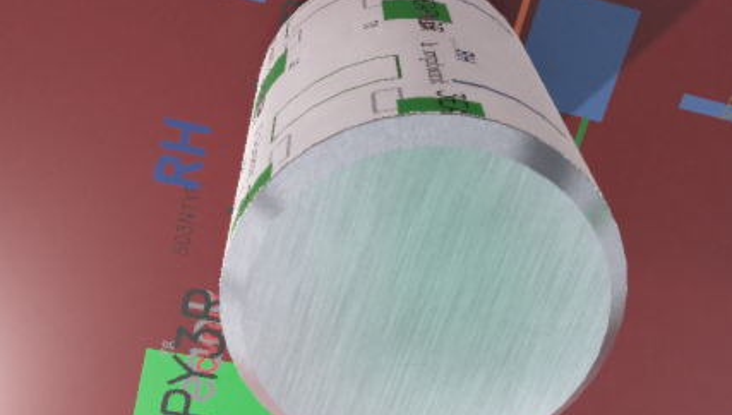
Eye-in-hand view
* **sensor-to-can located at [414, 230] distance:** 0.18 metres
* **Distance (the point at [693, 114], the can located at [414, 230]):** 0.14 metres
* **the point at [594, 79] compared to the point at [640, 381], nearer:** the point at [594, 79]
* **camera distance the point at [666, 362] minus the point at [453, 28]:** 0.10 metres
